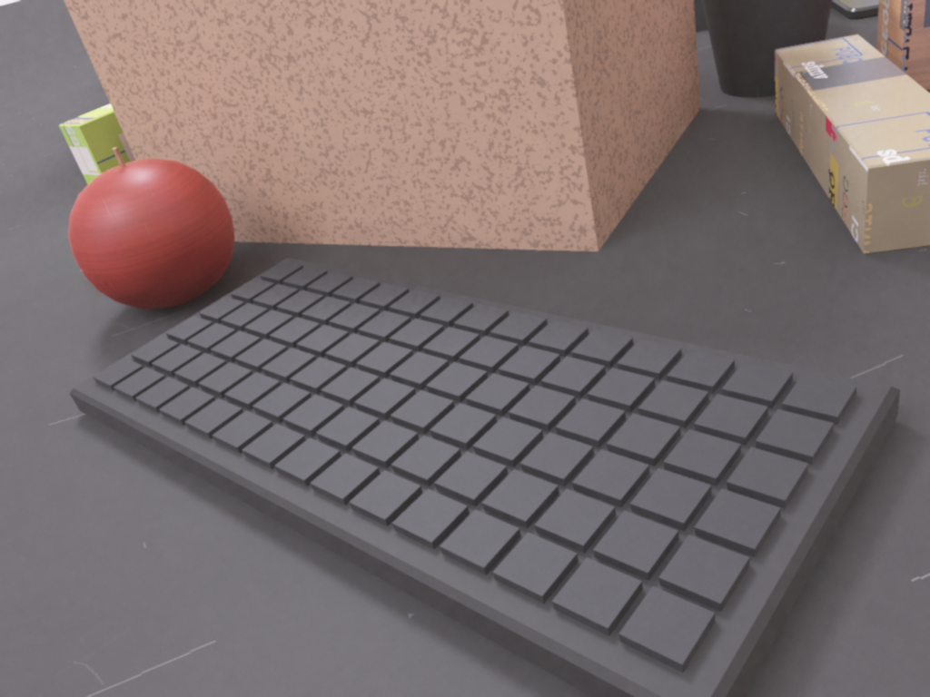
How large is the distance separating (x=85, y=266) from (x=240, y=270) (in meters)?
0.085

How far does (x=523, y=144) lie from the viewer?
0.374 meters

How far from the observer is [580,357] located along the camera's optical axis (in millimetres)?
288

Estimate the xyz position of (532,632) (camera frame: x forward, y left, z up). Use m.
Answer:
(0.196, -0.017, -0.069)

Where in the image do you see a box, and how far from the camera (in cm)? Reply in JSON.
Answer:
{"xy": [860, 137], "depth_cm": 33.8}

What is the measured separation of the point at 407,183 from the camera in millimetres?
418

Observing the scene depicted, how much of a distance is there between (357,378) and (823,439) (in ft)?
0.535

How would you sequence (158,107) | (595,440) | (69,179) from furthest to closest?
(69,179)
(158,107)
(595,440)

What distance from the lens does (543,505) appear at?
0.751ft

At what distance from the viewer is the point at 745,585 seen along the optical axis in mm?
194

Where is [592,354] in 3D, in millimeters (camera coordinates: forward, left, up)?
(285, -45, -2)

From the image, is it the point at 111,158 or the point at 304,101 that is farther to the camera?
the point at 111,158

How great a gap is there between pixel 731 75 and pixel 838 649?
426 mm

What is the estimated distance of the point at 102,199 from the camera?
396mm

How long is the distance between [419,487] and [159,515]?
10.7 centimetres

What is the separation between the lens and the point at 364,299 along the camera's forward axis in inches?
14.21

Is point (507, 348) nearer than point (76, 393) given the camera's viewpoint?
Yes

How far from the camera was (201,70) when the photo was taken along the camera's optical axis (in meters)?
0.439
